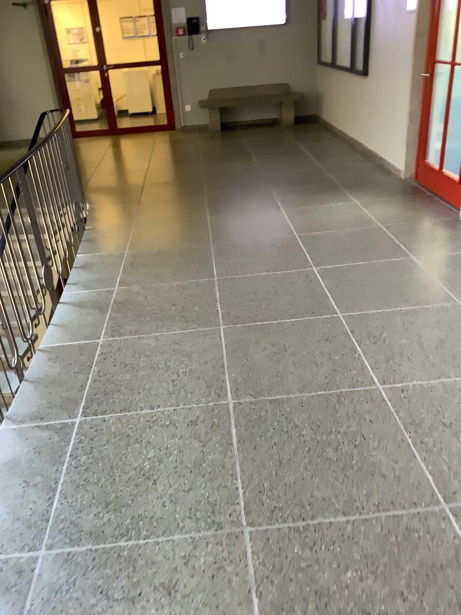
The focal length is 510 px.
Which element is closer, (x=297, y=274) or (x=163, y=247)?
(x=297, y=274)

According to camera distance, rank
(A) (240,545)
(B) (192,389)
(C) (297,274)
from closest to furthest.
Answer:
(A) (240,545)
(B) (192,389)
(C) (297,274)

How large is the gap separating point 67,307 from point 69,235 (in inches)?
27.3

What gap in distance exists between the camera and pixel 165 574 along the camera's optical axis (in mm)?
1604

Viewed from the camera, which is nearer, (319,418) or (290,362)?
(319,418)

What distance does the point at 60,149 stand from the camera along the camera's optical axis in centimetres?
387

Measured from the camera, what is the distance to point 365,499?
5.88 ft

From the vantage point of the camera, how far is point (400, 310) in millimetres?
2943

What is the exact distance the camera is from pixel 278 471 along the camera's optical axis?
1.95 meters

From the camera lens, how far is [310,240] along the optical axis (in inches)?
157

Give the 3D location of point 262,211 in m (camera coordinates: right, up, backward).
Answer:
(0.30, 0.82, -4.69)

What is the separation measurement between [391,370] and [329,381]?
1.03 ft

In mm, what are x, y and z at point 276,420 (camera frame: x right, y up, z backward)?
(201, -515, -2197)

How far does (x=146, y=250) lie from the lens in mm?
4105

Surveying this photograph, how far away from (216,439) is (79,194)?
107 inches

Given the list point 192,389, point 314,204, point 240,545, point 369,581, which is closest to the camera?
point 369,581

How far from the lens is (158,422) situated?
7.36 ft

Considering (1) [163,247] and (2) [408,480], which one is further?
(1) [163,247]

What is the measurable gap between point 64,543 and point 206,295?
6.02 ft

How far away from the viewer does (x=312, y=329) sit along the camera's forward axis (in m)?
2.84

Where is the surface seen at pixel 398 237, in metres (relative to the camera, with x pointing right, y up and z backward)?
(1.30, 0.48, -3.91)

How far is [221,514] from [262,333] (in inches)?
47.2

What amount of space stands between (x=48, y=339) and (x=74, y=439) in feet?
3.06
